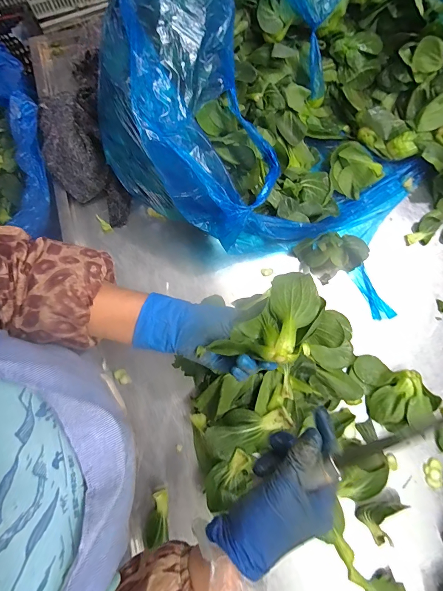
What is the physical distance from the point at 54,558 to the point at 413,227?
2.025 feet

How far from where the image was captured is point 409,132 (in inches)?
20.30

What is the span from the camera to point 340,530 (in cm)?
48.7

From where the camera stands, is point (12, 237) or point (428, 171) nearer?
point (12, 237)

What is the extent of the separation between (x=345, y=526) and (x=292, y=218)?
42.5cm

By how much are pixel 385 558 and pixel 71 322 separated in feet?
1.674

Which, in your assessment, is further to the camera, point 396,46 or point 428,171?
point 428,171

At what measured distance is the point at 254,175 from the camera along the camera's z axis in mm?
471

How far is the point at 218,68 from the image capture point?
1.101 feet

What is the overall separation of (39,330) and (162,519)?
0.313 meters

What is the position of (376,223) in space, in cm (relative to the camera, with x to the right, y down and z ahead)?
(27.2, -13.5, 55.1)

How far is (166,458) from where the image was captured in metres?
0.498

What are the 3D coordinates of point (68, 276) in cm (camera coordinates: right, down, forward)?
(-15.7, -2.4, 31.9)

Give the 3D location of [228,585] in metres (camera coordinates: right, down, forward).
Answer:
(0.004, 0.214, 0.285)

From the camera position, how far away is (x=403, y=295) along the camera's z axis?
55.1 cm

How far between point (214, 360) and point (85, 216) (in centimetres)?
34.8

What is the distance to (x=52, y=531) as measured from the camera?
0.759ft

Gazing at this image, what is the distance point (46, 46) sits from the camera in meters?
0.540

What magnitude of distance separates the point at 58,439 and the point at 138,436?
0.879 ft

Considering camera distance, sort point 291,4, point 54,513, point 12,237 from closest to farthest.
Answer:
point 54,513
point 12,237
point 291,4

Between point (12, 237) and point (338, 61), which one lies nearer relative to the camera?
point (12, 237)

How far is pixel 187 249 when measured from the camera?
54.3 cm

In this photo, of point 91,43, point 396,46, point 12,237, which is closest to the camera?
point 12,237
